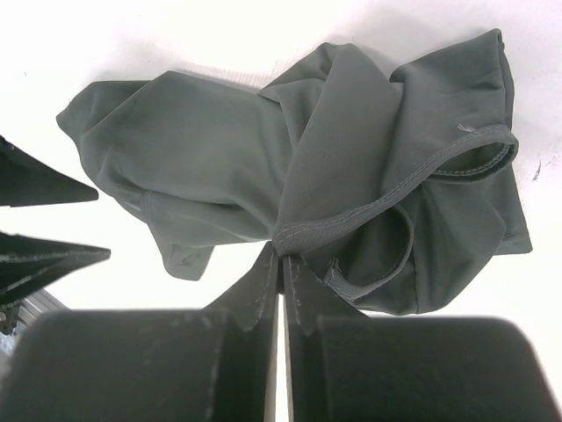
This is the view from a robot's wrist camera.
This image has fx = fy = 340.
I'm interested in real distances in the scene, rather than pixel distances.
### Please estimate how far the point at 435,172 lies from the point at 374,100. Tell me briefly.
Straight line: 7.1 cm.

### The point at 427,406 from the point at 335,301, distance? Tell me briefly.
Estimated: 5.6 cm.

### Tell me if the point at 31,105 is nearer to the camera than 93 cm. (yes/no)
yes

### Please compare the point at 435,172 and the point at 427,406 and say which is nearer to the camera. Tell me briefly.
The point at 427,406, I think.

